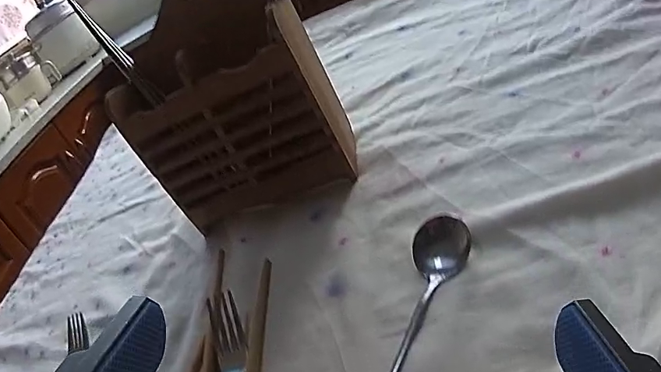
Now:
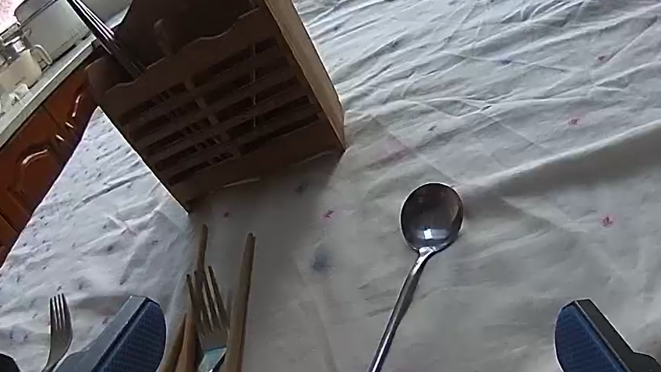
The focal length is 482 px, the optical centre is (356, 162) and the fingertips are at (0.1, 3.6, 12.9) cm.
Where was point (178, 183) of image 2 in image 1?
[196, 208]
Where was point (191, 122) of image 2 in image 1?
[209, 149]
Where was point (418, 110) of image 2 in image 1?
[428, 141]
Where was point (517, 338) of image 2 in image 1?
[520, 360]
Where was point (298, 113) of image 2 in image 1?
[313, 143]
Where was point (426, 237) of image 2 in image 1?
[436, 266]
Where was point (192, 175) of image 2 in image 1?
[209, 200]
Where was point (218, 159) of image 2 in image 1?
[234, 185]
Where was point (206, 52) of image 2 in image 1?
[226, 84]
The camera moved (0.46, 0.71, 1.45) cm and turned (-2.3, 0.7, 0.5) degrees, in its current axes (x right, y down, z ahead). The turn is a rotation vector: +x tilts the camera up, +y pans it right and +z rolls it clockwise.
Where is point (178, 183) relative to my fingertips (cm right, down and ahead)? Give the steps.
Same point in image 1: (196, 208)
Lens distortion: too large to triangulate
Estimated depth ~ 35.5 cm
Right of the camera ~ -13.8 cm
Down from the camera ~ 1.6 cm
From the fingertips = (right, down, depth) - fingertips = (-13.8, 1.6, 35.5) - (0.1, 3.6, 12.9) = (-13.9, -2.0, 22.6) cm
Would closing now pinch that exact spot? no
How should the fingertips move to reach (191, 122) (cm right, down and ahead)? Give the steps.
Same point in image 1: (209, 149)
Lens distortion: too large to triangulate
Estimated depth ~ 32.2 cm
Right of the camera ~ -11.6 cm
Down from the camera ~ -2.8 cm
From the fingertips = (right, down, depth) - fingertips = (-11.6, -2.8, 32.2) - (0.1, 3.6, 12.9) = (-11.7, -6.4, 19.3) cm
Would closing now pinch that exact spot? no
